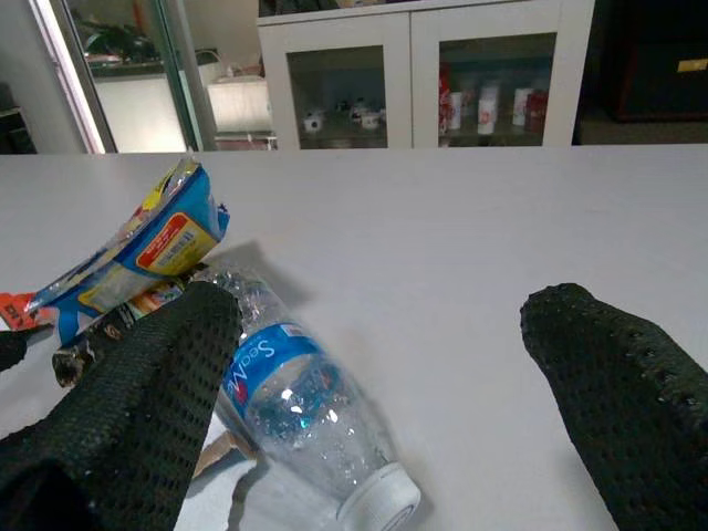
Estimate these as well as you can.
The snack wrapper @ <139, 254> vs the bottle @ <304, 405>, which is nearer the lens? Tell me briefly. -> the bottle
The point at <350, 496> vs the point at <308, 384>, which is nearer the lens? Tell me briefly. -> the point at <350, 496>
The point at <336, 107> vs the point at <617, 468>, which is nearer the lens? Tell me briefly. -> the point at <617, 468>
